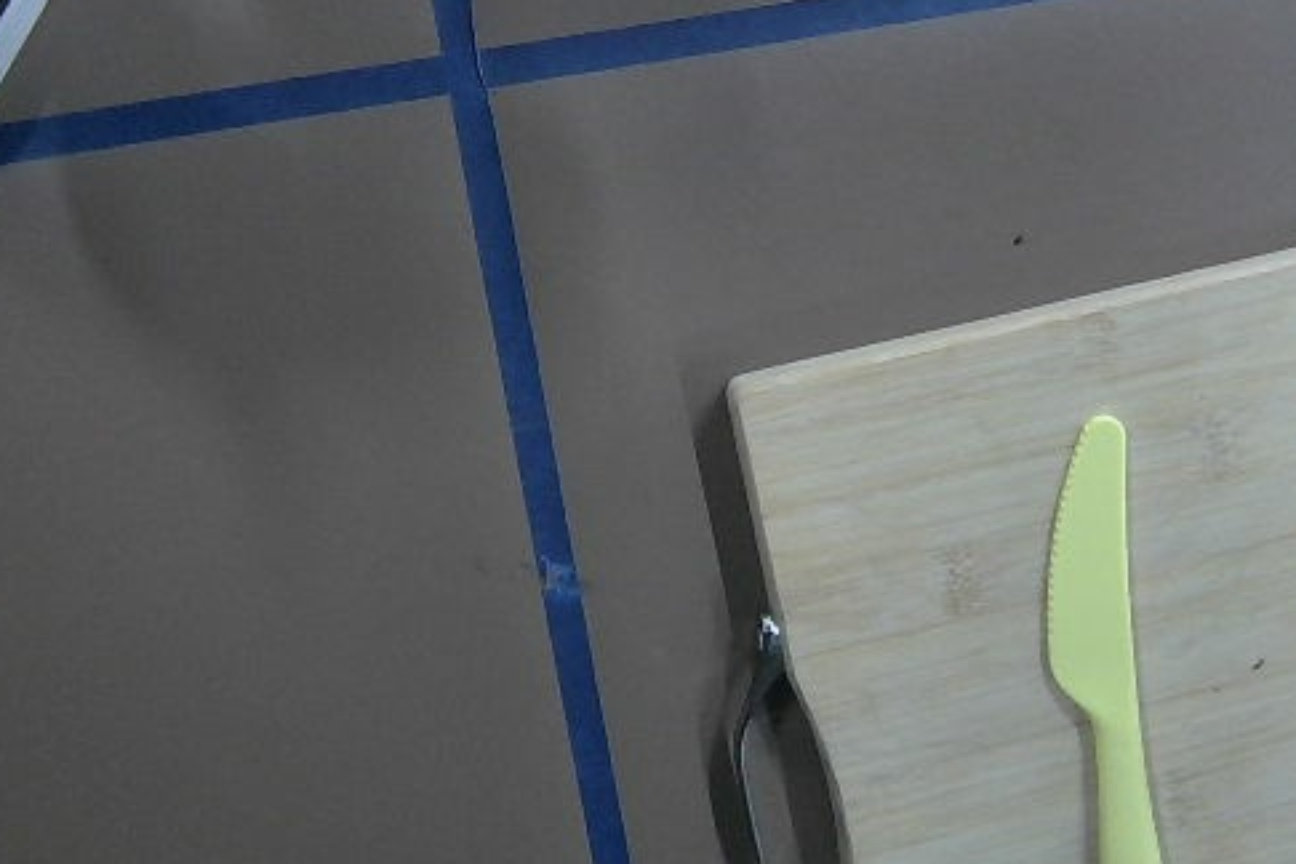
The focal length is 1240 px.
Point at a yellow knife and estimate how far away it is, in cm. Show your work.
Pixel: (1092, 644)
Opposite edges: (1052, 671), (1135, 663)
Apparent size = √((1135 - 1052)² + (671 - 663)²) = 83 px
Real size ≈ 2.2 cm
Distance from the camera = focal length · real size / apparent size = 1240 · 2.2 / 83 = 32.9 cm
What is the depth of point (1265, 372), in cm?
33.0
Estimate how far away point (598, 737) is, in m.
0.331
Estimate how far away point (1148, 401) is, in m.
0.328
